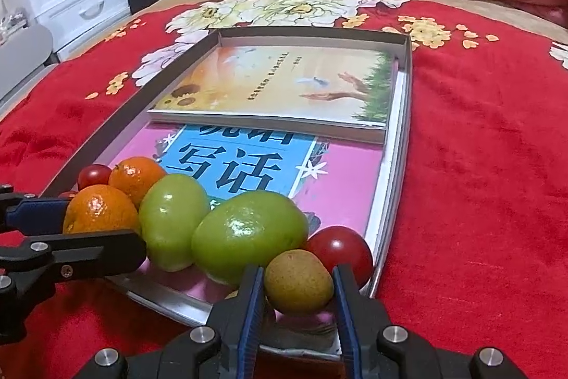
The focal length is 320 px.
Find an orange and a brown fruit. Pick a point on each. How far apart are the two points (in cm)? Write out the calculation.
Orange: at (99, 208), depth ~ 12.1 cm
Brown fruit: at (296, 281), depth ~ 10.9 cm
Gap in the image plane ~ 9.0 cm
Depth gap = 12.1 - 10.9 = 1.2 cm
Straight-line distance = sqrt(gap in the image plane**2 + depth gap**2) = sqrt(9.0**2 + 1.2**2) = 9.1 cm
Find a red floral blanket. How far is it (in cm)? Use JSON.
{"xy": [554, 236], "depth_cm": 14.6}
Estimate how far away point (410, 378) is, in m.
0.061
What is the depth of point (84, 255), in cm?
9.8
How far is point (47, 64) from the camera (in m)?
0.941
